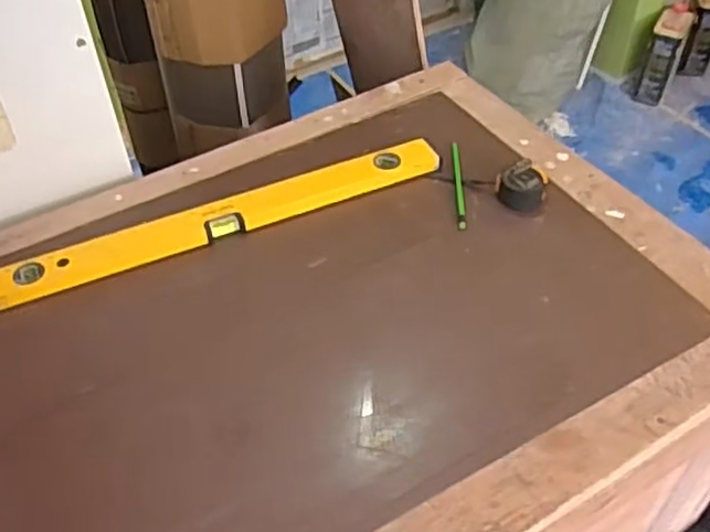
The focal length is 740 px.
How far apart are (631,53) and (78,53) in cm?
200.9

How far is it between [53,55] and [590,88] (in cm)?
201.8

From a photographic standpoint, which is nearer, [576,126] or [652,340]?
[652,340]

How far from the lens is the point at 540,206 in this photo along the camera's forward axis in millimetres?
944

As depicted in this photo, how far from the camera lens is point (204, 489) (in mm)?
686

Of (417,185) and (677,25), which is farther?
(677,25)

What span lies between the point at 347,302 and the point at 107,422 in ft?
0.96

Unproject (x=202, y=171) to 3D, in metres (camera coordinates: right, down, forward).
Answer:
(-0.213, -0.132, 1.028)

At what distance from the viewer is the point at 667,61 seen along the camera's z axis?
234.3 cm

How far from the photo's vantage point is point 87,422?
2.401 feet

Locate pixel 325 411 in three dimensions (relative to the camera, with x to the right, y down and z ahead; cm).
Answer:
(-3.0, 14.7, 75.0)

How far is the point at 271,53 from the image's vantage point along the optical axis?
1.47m

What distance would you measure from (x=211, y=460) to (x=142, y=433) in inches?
2.99

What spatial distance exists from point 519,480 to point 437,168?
44.8cm

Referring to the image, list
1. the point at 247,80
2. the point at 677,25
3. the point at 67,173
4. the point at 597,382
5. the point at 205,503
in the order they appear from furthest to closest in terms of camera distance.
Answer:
the point at 677,25
the point at 247,80
the point at 67,173
the point at 597,382
the point at 205,503

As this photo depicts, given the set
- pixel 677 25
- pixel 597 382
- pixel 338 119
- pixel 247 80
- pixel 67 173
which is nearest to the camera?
pixel 597 382

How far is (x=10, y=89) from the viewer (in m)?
0.87

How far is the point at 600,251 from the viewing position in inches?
35.65

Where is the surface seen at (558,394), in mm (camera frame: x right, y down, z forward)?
(209, 133, 771)

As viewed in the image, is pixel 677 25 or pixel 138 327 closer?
pixel 138 327

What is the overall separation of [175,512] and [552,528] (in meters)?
0.35

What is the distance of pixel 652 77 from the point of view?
7.890 ft

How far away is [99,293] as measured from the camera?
2.818 feet
